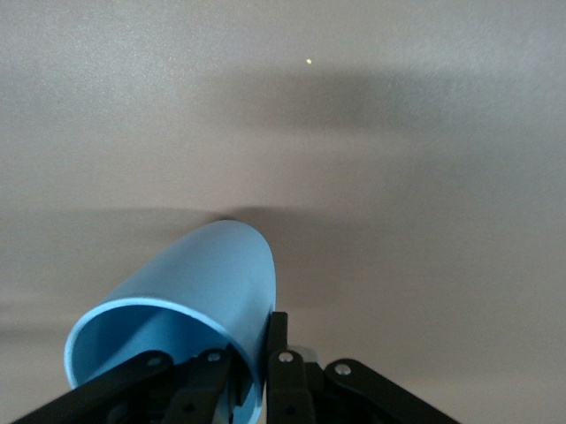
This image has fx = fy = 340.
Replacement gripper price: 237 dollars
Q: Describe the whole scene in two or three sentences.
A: A light blue, cup-like object is held by black gripper fingers at the bottom of the view, with its open end facing the camera. Behind it is a plain greyish-beige surface with soft shadows and a tiny yellowish speck near the top.
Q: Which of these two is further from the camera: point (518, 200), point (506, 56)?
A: Point (518, 200).
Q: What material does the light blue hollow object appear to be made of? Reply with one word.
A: Plastic
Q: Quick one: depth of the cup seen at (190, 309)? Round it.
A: 11 cm.
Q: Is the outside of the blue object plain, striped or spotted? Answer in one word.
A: Plain
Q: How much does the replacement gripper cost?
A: The replacement gripper costs 237 dollars.
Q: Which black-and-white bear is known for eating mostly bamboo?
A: The giant panda
